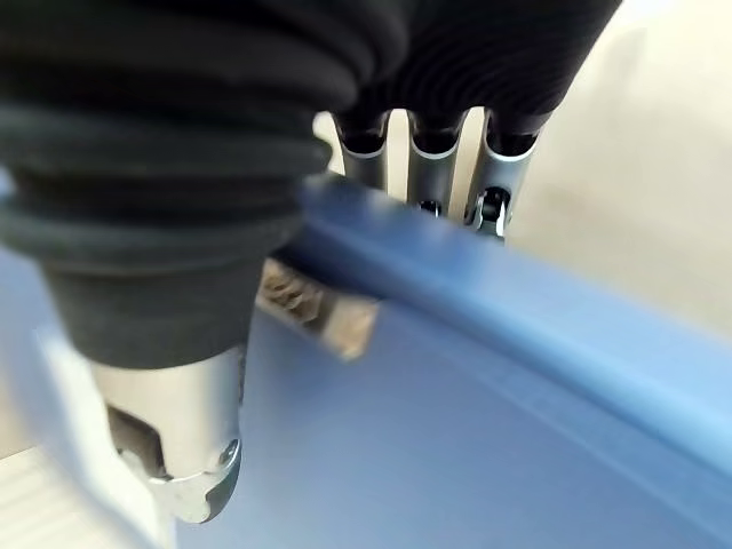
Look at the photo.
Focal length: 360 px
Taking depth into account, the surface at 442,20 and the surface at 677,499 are nine centimetres apart.
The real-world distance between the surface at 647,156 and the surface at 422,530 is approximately fifteen centimetres.
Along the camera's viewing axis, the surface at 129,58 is four centimetres out.
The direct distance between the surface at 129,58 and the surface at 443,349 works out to seven centimetres.
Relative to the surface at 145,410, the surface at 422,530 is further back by four centimetres.
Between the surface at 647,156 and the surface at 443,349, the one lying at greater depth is the surface at 647,156.
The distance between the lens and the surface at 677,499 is seven centimetres.
